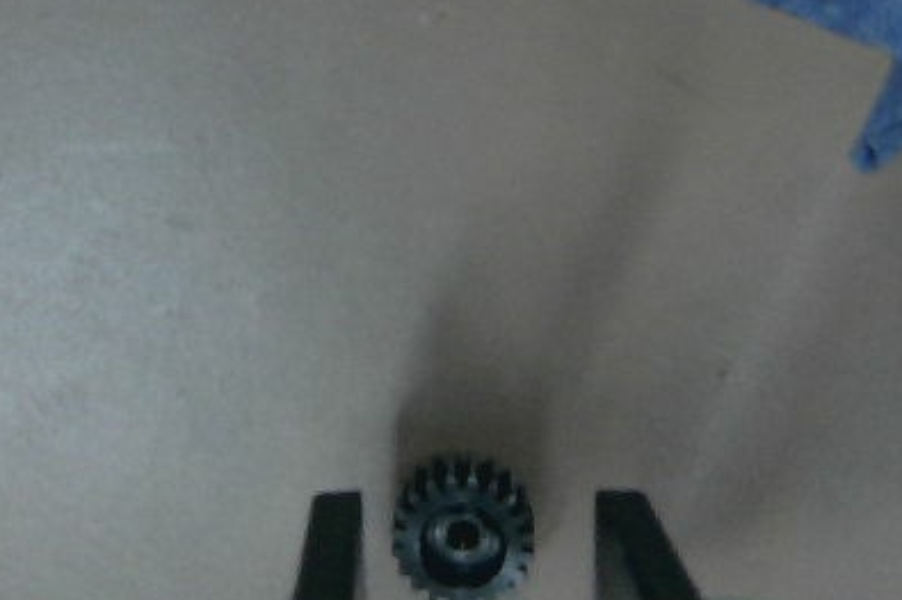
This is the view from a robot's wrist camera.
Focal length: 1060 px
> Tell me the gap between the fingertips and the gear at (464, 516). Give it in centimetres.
0.7
